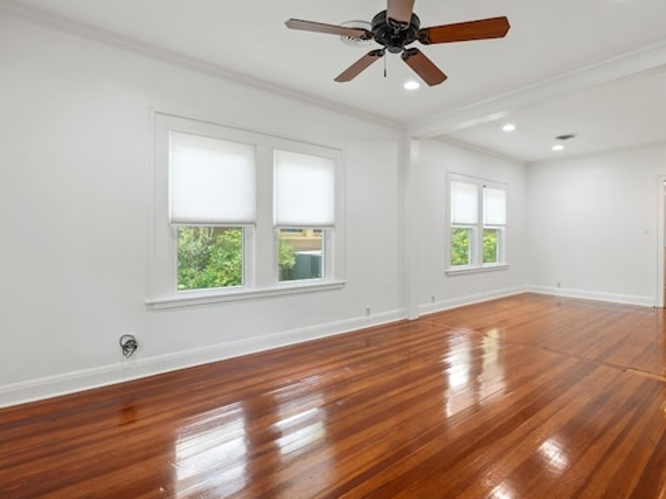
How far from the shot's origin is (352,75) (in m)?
2.71

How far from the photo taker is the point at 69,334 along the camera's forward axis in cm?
309

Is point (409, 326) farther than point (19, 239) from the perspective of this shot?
Yes

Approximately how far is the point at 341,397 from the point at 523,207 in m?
6.41

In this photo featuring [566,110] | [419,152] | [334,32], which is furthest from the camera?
[419,152]

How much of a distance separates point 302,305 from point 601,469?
122 inches

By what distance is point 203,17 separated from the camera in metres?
2.74

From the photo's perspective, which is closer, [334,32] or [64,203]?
[334,32]

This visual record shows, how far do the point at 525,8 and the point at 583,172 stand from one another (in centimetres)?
544

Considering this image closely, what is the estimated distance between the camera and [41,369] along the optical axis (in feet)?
9.89

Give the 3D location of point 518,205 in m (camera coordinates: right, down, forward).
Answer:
(4.07, -0.96, 7.13)

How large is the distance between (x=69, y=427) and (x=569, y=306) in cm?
663

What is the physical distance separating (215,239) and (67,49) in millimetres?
1903

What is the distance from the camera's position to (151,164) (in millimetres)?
3331

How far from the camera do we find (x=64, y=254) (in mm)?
3055

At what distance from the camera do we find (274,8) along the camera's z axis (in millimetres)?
2570

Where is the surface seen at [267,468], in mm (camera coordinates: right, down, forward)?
(-335, 1180, 2007)

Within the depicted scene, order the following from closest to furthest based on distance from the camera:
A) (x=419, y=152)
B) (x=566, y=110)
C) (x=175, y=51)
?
(x=175, y=51), (x=566, y=110), (x=419, y=152)

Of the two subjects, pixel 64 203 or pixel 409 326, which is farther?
pixel 409 326

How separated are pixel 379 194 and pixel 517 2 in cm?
288

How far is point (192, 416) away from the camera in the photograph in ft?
8.66

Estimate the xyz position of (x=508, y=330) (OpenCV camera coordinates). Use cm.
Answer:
(235, 107, 445)

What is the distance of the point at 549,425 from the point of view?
86.8 inches
